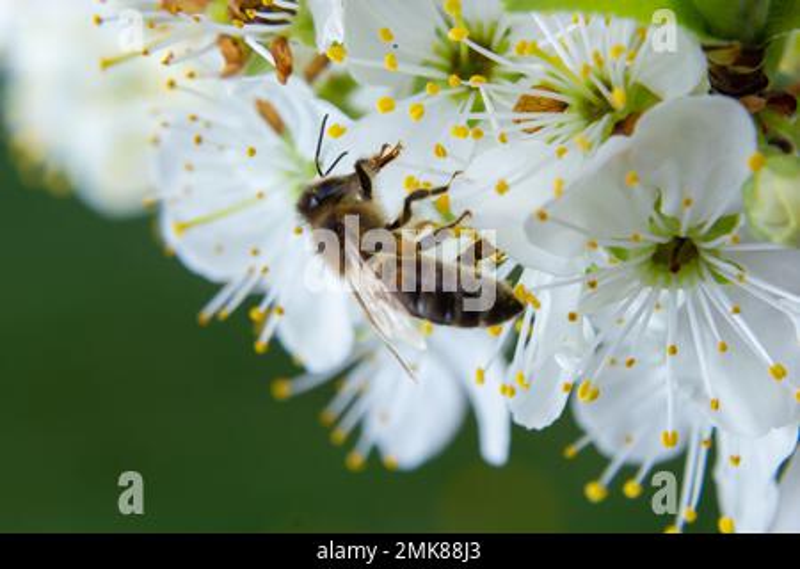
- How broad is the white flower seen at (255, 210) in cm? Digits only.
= 1.6
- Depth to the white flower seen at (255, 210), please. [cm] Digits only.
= 12.1
